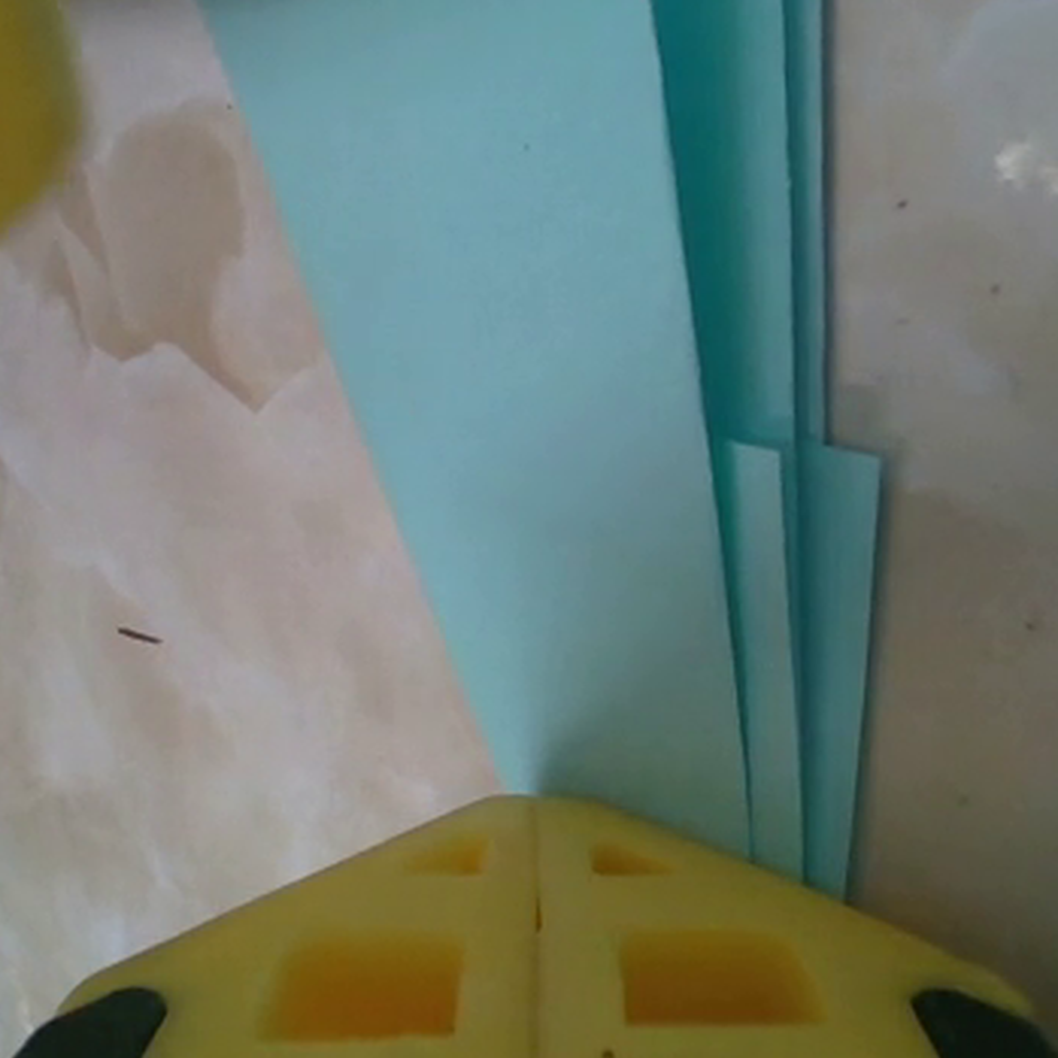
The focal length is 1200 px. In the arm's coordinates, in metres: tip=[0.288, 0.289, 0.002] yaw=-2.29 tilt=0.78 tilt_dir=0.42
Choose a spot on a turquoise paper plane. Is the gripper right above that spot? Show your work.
Turquoise paper plane: pixel (486, 280)
Going straight down, the gripper lands at: (566, 851)
Error right in the image: about -0.003 m
Error up in the image: about 0.045 m
Image right, in the arm's axes = (cos(yaw), sin(yaw)) = (cos(-2.29), sin(-2.29)) = (-0.659, -0.752)
Image up, in the arm's axes = (-sin(yaw), cos(yaw)) = (0.752, -0.659)
Move = error right * image right + error up * image up = -0.003 * (-0.659, -0.752) + 0.045 * (0.752, -0.659) = (0.036, -0.027) m
Target = tip + move = (0.288, 0.289) + (0.036, -0.027) = (0.324, 0.262) m
Distance to move = sqrt(0.036^2 + (-0.027)^2) = 0.045 m
Lined up (within 0.02 m)? 0.045 >= 0.02, so no
